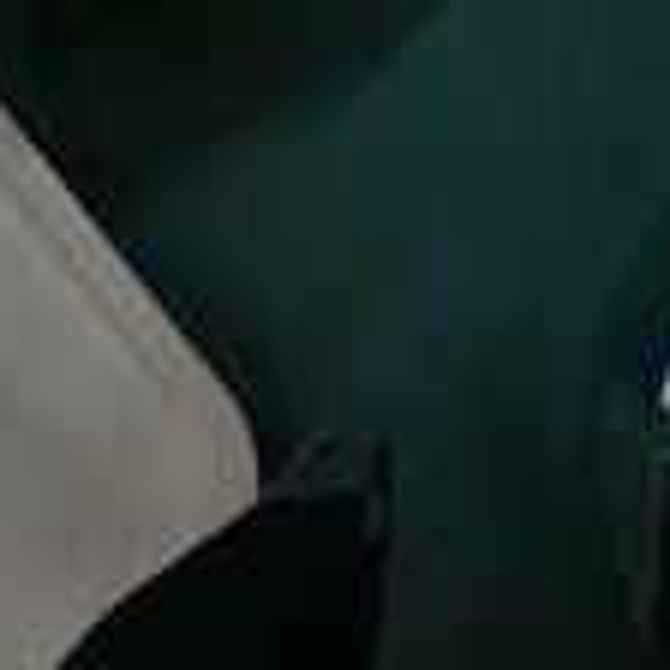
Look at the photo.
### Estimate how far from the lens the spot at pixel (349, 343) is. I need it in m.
Its depth is about 0.197 m.

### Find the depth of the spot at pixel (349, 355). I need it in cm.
The depth is 19.7 cm.

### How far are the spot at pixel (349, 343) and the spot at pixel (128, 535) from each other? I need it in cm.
That's roughly 5.4 cm.

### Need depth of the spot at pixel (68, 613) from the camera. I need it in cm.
Somewhere near 20.0 cm.

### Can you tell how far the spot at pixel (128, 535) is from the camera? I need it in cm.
That's 19.8 cm.

